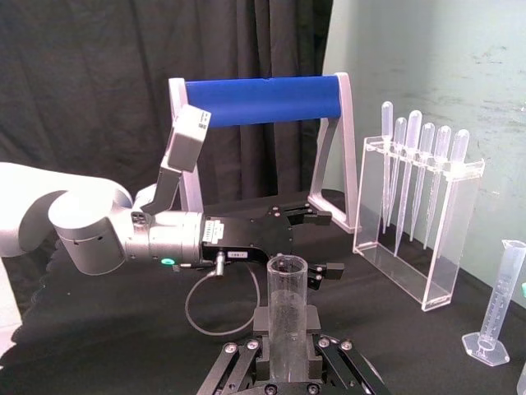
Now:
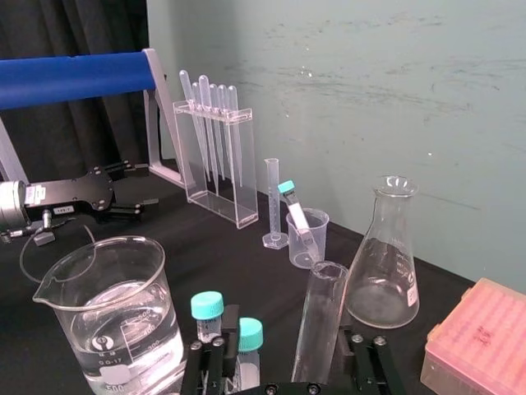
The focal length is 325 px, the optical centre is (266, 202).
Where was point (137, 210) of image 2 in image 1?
[319, 275]
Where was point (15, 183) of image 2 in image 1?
[198, 215]
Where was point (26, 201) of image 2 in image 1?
[204, 238]
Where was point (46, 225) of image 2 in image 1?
[219, 272]
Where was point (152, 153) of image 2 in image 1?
[315, 183]
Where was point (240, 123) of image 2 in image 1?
[465, 179]
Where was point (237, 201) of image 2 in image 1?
[433, 277]
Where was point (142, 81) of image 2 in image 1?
[329, 107]
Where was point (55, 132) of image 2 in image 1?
[222, 144]
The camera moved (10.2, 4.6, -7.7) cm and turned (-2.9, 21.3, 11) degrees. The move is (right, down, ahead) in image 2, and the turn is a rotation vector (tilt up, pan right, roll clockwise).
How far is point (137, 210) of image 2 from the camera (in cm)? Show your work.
Same point in image 1: (319, 275)
Lens distortion: small
Without the rotation = (319, 275) rotated by (2.9, -21.3, -11) degrees = (209, 258)
Shift in x = 209 − 137 = 72 px
Pixels from centre = 209 − 266 = -57 px
Depth = (focal length × move right − pixels from centre × move ahead) / shift = (325 × 10.2 − (-57) × (-7.7)) / 72 = (3315 − 438.9) / 72 = 2876.1 / 72 = 39.9 cm
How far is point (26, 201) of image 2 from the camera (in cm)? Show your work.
Same point in image 1: (204, 238)
Lens distortion: small
Without the rotation = (204, 238) rotated by (2.9, -21.3, -11) degrees = (72, 251)
Shift in y = 251 − 201 = 50 px
Pixels from centre = 251 − 202 = 49 px
Depth = (focal length × move down − pixels from centre × move ahead) / shift = (325 × 4.6 − 49 × (-7.7)) / 50 = (1495 − (-377.3)) / 50 = 1872.3 / 50 = 37.4 cm
